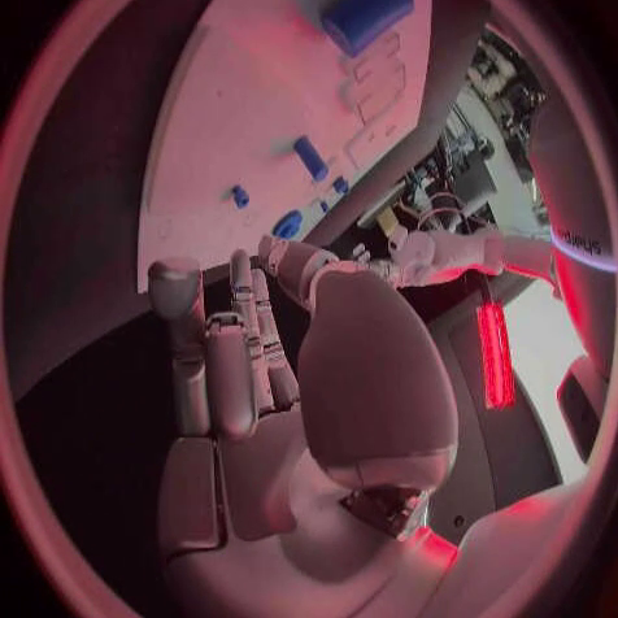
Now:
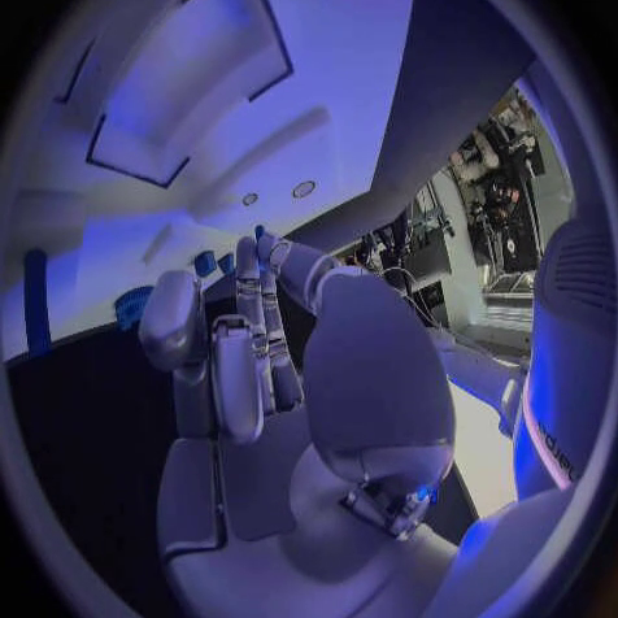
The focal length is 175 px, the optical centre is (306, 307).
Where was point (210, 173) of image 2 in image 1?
[363, 124]
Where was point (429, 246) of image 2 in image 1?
[469, 169]
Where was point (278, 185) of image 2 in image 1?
[381, 130]
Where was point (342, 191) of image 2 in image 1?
[403, 130]
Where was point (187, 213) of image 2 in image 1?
[346, 146]
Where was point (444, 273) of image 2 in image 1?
[490, 194]
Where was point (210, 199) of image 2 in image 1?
[357, 138]
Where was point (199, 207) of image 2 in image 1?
[352, 143]
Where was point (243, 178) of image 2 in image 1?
[371, 127]
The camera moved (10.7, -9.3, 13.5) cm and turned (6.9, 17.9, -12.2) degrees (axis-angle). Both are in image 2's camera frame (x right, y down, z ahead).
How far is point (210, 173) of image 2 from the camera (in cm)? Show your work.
Same point in image 1: (363, 124)
Lens distortion: too large to triangulate
Depth ≈ 8.3 cm
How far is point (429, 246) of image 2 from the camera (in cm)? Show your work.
Same point in image 1: (469, 169)
Lens distortion: too large to triangulate
Depth ≈ 124.1 cm
